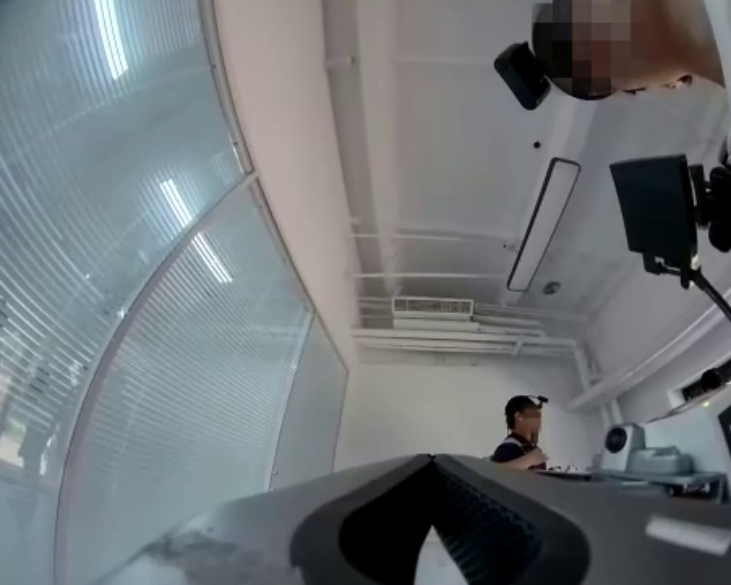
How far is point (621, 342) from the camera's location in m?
1.907

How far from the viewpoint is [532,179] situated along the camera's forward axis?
1.863 m

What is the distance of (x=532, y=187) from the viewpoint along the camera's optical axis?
6.266 feet

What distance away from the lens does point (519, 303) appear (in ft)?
9.125

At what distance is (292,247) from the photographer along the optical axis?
5.448 ft

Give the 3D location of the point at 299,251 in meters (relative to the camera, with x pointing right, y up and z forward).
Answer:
(-0.465, 0.284, 1.743)

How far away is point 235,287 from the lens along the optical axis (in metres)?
1.189

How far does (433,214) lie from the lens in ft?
7.882

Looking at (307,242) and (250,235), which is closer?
(250,235)

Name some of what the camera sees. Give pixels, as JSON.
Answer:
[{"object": "blinds", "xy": [179, 381]}]

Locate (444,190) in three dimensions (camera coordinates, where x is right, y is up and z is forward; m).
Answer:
(0.726, 1.004, 2.214)

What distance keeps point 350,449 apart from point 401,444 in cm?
58.5

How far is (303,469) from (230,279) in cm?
163.6

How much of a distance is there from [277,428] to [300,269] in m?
1.096

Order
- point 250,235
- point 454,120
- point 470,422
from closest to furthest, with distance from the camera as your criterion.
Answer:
1. point 250,235
2. point 454,120
3. point 470,422

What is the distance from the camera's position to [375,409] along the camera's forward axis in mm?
2771

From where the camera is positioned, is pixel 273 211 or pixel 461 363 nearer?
pixel 273 211

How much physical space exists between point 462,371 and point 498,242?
1733 millimetres
